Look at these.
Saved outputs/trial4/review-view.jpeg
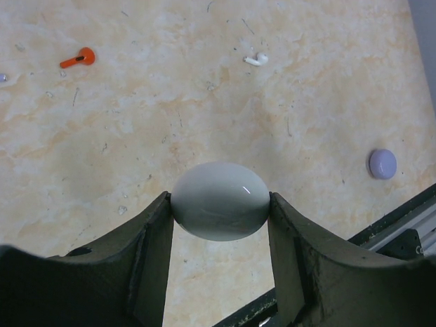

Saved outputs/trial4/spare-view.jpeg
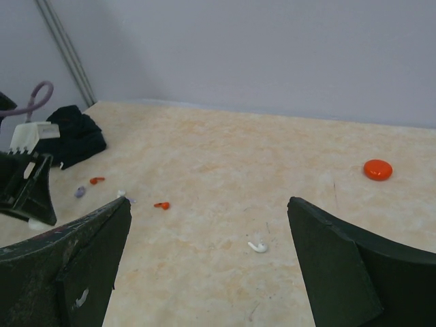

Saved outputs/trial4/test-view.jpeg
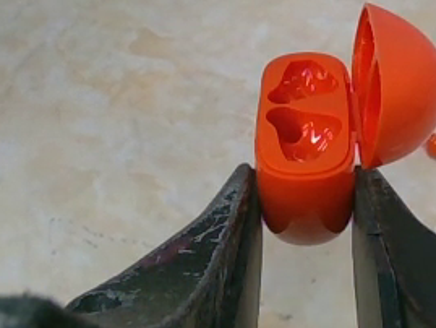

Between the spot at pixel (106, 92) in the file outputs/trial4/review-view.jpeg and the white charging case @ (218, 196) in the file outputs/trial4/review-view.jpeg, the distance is 0.210 meters.
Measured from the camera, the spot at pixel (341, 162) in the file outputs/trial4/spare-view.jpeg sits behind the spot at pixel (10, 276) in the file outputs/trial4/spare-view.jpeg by 0.498 meters.
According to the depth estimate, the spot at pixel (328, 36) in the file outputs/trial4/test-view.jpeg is 0.439 meters from the camera.
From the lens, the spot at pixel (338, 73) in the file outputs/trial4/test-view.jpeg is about 0.143 meters away.
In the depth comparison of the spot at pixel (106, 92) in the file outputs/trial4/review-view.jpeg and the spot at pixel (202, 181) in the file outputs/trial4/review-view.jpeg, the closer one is the spot at pixel (202, 181) in the file outputs/trial4/review-view.jpeg.
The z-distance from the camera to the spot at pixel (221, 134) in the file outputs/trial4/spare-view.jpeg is 0.699 meters.
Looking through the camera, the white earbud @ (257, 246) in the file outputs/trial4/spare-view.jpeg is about 0.432 meters away.
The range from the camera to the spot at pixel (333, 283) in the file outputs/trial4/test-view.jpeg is 0.317 meters.
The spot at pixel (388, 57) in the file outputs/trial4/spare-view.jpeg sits 0.557 meters from the camera.
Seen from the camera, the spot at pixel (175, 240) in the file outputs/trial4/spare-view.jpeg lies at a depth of 0.465 meters.
